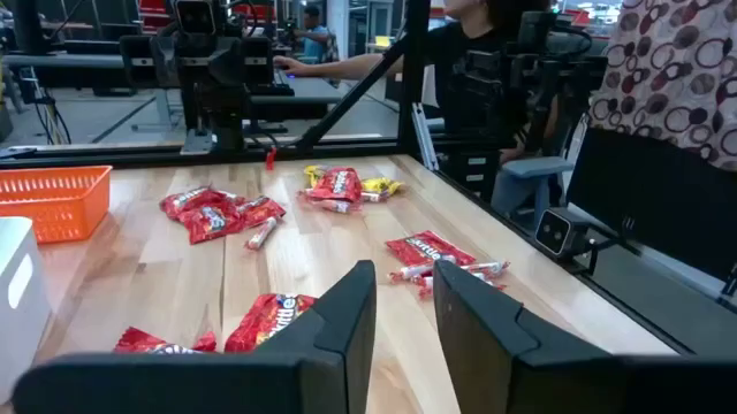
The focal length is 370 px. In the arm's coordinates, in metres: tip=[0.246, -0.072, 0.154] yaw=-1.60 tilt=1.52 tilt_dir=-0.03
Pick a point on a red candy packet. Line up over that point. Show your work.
Red candy packet: pixel (278, 309)
Where the gripper would land: below the picture
Offset right in the picture ≈ -0.086 m
Offset up in the picture ≈ 0.171 m
Picture right, in the arm's axes = (cos(yaw), sin(yaw)) = (cos(-1.60), sin(-1.60)) = (-0.029, -1.000)
Picture up, in the arm's axes = (-sin(yaw), cos(yaw)) = (1.000, -0.029)
Move = offset right · picture right + offset up · picture up = -0.086 · (-0.029, -1.000) + 0.171 · (1.000, -0.029) = (0.173, 0.081) m
Goal = tip + move = (0.246, -0.072) + (0.173, 0.081) = (0.419, 0.009) m
Length of the move = √(0.173² + 0.081²) = 0.191 m
Lined up already (within 0.02 m)? 0.191 ≥ 0.02, so no
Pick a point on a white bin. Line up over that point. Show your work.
White bin: pixel (24, 300)
Where the gripper would land: below the picture
Offset right in the picture ≈ -0.257 m
Offset up in the picture ≈ 0.125 m
Picture right, in the arm's axes = (cos(yaw), sin(yaw)) = (cos(-1.60), sin(-1.60)) = (-0.029, -1.000)
Picture up, in the arm's axes = (-sin(yaw), cos(yaw)) = (1.000, -0.029)
Move = offset right · picture right + offset up · picture up = -0.257 · (-0.029, -1.000) + 0.125 · (1.000, -0.029) = (0.132, 0.253) m
Goal = tip + move = (0.246, -0.072) + (0.132, 0.253) = (0.378, 0.181) m
Length of the move = √(0.132² + 0.253²) = 0.285 m
Lined up already (within 0.02 m)? 0.285 ≥ 0.02, so no
